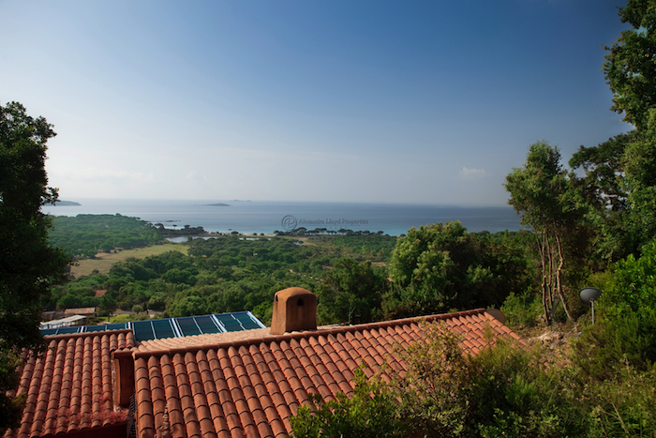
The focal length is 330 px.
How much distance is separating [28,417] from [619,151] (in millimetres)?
17027

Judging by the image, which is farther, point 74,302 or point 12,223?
point 74,302

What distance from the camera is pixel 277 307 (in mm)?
8125

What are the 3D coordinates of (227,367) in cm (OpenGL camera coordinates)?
(-149, -219, -491)

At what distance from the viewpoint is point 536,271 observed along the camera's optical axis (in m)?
15.1

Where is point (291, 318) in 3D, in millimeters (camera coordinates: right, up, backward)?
(-855, -2353, -7859)

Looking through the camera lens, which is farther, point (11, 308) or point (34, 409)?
point (34, 409)

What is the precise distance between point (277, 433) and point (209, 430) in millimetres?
788

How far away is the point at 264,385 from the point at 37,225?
15.0 feet

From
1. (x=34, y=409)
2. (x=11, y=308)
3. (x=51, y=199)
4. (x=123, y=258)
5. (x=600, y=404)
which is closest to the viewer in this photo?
(x=600, y=404)

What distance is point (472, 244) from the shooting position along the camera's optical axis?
1905 cm

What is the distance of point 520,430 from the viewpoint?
10.6 ft

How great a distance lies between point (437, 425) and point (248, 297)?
35.6 metres

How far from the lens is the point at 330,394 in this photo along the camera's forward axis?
4723 mm

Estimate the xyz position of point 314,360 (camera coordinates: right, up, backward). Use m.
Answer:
(-0.22, -2.32, -5.43)

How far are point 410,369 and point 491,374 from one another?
91 centimetres

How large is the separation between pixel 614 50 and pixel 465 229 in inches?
421

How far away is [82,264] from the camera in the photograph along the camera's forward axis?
69.6 meters

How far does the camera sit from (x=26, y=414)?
577 centimetres

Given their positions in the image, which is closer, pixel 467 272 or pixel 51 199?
pixel 51 199

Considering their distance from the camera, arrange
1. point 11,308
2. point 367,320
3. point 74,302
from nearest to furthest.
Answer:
point 11,308
point 367,320
point 74,302

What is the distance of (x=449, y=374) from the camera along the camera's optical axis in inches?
147

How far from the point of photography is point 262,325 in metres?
16.3
